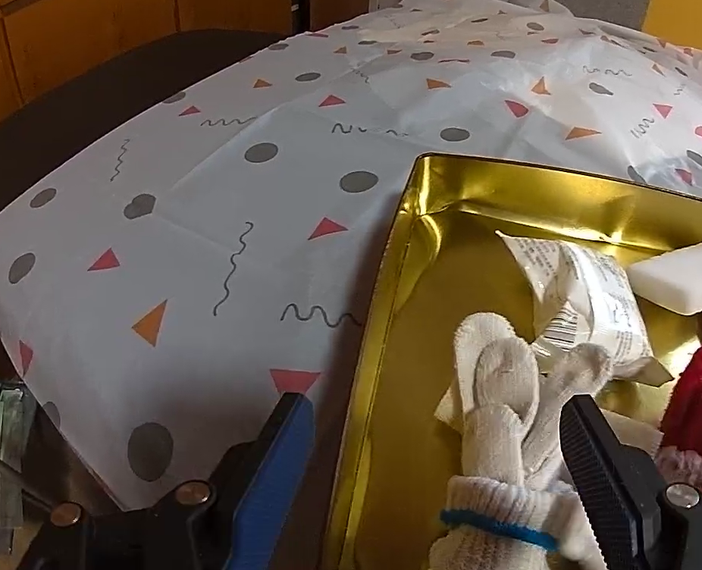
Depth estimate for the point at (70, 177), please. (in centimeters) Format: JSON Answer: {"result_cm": 41.0}
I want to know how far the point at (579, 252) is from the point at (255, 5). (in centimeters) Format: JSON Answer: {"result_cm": 109.6}
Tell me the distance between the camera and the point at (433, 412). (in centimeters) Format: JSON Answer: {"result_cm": 22.7}
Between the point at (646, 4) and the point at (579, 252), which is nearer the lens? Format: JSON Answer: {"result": "point at (579, 252)"}
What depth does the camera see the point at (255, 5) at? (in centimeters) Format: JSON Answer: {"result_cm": 100.8}
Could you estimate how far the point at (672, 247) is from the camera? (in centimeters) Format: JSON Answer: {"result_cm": 29.6}
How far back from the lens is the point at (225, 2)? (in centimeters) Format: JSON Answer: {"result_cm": 93.0}
